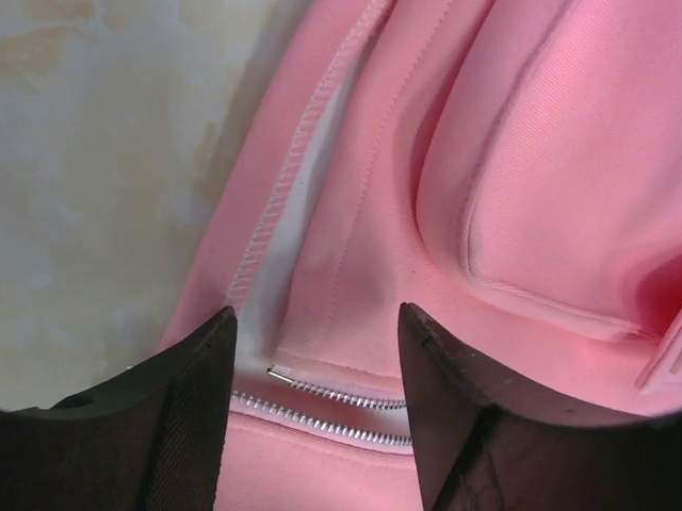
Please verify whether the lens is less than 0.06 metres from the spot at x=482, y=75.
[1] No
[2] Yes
1
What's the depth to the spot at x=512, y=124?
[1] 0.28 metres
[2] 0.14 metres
2
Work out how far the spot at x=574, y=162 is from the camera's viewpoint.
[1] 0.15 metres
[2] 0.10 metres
1
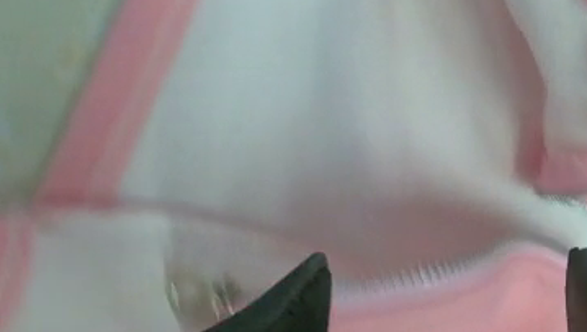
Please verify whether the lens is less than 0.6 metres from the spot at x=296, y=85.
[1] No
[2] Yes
2
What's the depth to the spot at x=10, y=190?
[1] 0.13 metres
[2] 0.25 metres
2
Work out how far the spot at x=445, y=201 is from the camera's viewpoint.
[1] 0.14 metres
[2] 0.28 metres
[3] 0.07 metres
2
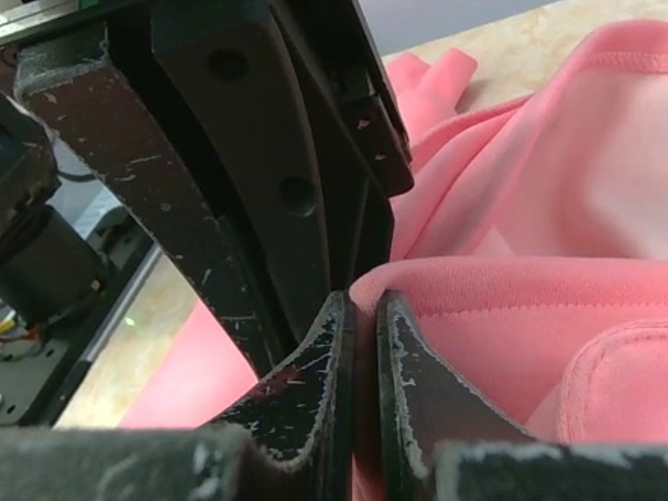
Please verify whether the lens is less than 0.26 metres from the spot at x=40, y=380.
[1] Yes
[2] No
2
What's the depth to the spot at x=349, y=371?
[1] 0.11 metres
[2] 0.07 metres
1
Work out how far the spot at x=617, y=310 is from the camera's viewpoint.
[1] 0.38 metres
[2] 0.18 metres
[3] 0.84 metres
2
